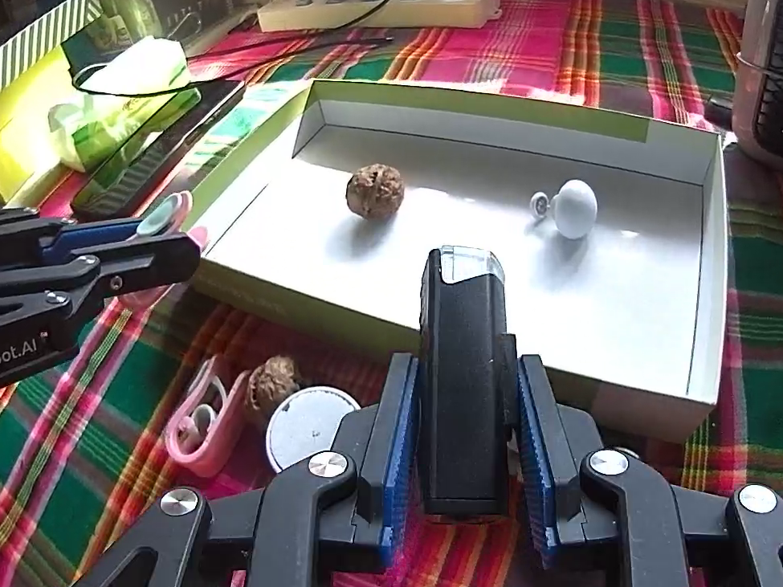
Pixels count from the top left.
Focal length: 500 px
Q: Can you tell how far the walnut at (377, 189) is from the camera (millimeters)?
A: 228 mm
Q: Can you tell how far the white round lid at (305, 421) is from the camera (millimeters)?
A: 142 mm
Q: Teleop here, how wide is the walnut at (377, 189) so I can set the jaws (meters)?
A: 0.028 m
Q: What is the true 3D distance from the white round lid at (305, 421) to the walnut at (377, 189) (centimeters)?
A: 11.8 cm
